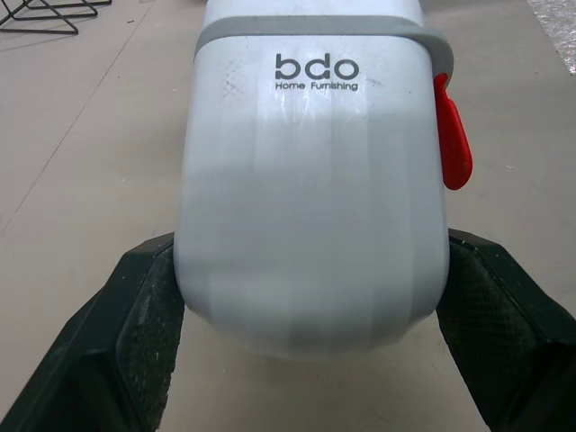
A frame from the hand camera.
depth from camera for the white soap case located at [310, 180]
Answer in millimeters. 72 millimeters
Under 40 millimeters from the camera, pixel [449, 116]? no
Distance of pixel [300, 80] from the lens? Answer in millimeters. 79 millimeters
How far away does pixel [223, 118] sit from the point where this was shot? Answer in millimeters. 78 millimeters
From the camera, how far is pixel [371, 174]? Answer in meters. 0.072 meters
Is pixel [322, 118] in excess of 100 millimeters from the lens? no
